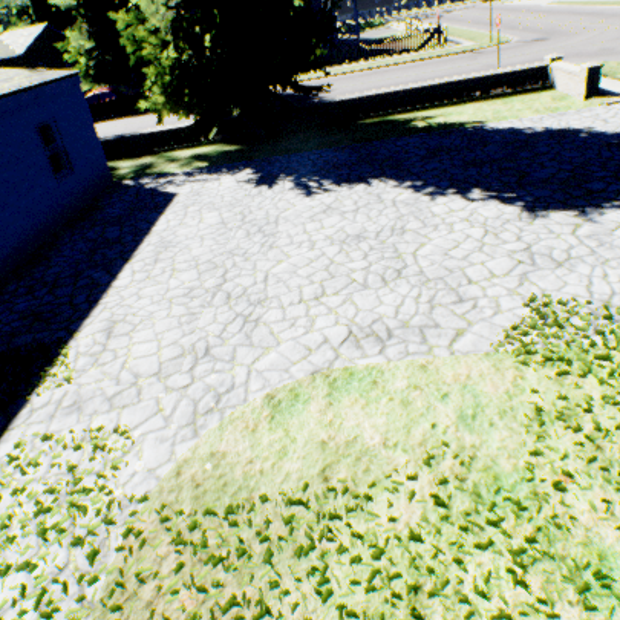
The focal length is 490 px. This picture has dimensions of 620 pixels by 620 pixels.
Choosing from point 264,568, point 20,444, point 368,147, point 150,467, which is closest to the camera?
point 264,568

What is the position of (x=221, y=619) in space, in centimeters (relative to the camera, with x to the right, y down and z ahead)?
(-70, 232, 407)

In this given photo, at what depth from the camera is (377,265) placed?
321 inches

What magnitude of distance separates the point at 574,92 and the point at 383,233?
1042 cm

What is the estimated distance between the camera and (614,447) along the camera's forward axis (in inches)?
191

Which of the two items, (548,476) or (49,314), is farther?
(49,314)

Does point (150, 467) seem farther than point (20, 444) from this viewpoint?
No

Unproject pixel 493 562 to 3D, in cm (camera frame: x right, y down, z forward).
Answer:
(138, 188, 417)

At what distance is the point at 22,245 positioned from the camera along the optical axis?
10.6m

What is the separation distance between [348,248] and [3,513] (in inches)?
244

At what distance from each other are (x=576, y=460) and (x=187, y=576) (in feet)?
11.6

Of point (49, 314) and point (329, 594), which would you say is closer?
point (329, 594)

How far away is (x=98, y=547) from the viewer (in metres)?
4.60

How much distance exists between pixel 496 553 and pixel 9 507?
4.60m

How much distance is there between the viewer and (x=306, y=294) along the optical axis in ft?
25.4

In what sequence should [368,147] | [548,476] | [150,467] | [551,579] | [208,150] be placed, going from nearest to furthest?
[551,579], [548,476], [150,467], [368,147], [208,150]

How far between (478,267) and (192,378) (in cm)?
456

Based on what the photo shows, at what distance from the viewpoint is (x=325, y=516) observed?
15.1ft

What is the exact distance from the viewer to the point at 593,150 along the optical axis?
11004 mm

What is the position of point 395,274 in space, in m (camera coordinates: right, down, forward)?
(1.33, -0.61, 7.85)

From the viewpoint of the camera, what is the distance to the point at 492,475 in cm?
478

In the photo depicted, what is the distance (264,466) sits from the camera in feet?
17.0

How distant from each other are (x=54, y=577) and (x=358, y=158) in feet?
37.6
